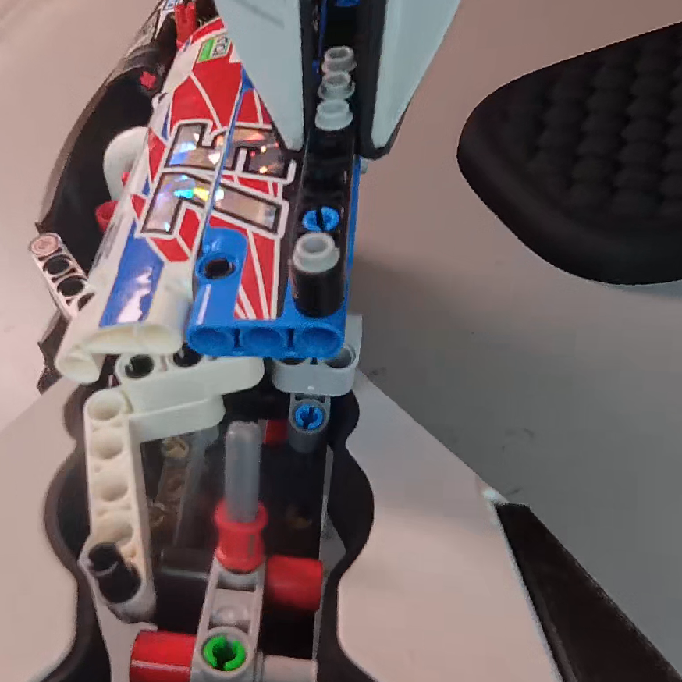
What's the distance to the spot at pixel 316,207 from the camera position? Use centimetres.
10.0 cm.

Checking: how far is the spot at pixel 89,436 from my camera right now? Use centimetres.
9.1 cm.

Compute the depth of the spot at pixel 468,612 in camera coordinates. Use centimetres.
7.7 cm.

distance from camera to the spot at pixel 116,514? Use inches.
3.3 in.

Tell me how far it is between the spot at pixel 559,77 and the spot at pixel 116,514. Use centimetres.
30.9 cm.

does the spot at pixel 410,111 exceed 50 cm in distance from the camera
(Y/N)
N.

